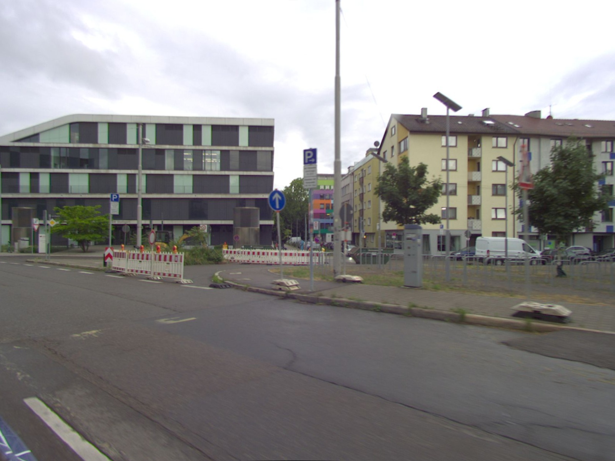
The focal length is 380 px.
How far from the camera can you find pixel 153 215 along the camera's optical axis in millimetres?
53963

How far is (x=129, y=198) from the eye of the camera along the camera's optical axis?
55.3 m

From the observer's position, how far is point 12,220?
154 ft

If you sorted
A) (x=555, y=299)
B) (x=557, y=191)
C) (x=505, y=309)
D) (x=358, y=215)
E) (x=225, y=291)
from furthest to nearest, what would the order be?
(x=358, y=215), (x=557, y=191), (x=225, y=291), (x=555, y=299), (x=505, y=309)

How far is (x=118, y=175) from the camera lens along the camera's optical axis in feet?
181

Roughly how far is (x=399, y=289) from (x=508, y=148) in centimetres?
4106

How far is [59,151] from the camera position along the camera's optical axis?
179 ft

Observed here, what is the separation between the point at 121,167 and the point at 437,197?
167ft

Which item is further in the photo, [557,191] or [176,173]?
[176,173]

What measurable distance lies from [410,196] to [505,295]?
7193 millimetres

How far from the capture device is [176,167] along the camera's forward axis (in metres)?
56.1

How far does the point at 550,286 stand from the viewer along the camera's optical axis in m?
14.7

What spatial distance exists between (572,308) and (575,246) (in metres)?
46.7

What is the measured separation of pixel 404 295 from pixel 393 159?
41661mm

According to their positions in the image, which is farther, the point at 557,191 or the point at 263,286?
the point at 557,191

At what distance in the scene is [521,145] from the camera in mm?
46359

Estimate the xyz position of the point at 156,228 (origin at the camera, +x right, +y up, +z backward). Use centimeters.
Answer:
(-2159, 37, -5397)

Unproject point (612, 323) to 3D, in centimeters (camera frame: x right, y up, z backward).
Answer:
(532, -158, -687)

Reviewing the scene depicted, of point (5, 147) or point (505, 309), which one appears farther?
point (5, 147)

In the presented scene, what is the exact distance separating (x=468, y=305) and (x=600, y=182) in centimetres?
1381

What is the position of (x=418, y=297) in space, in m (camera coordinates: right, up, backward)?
(2.87, -1.69, -10.07)

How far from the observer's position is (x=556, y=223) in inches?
683

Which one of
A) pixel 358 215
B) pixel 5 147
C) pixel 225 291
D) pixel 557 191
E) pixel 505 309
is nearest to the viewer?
pixel 505 309
